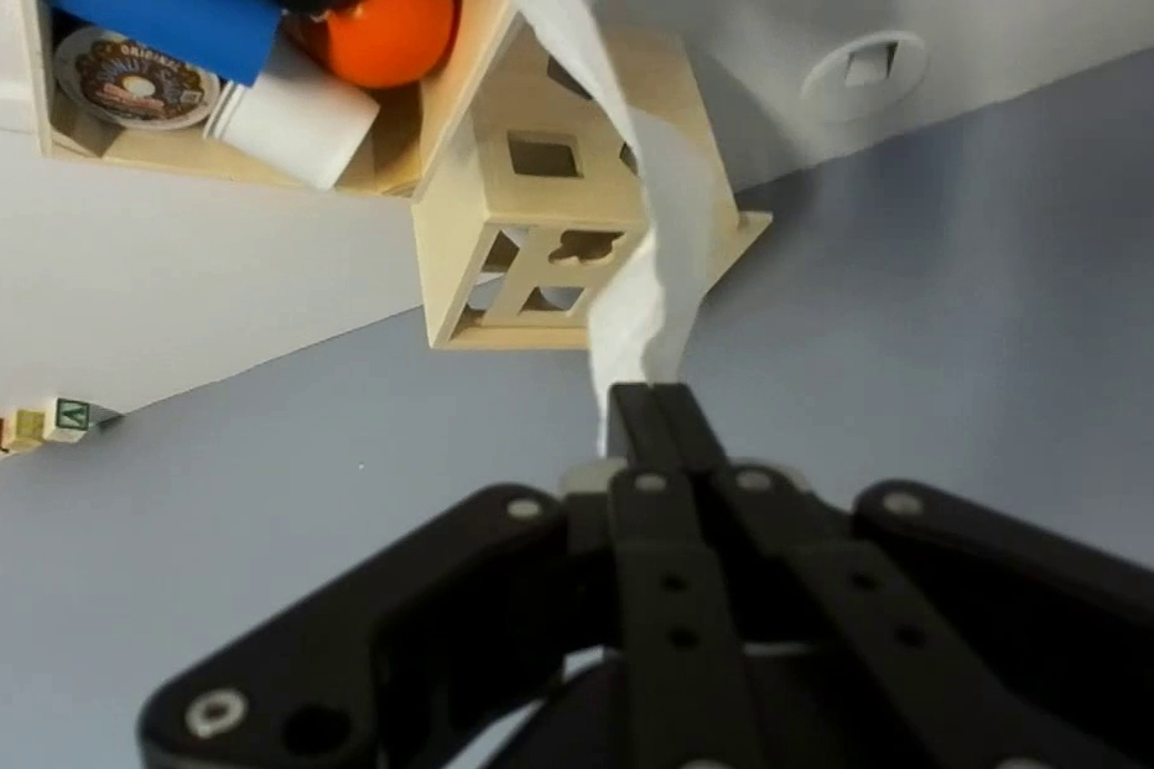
What's the white cup's width in centimeters?
~4.0 centimetres
how far away is the white cup from the camera in this shot
Report lengths in centimeters.
~28.8 centimetres
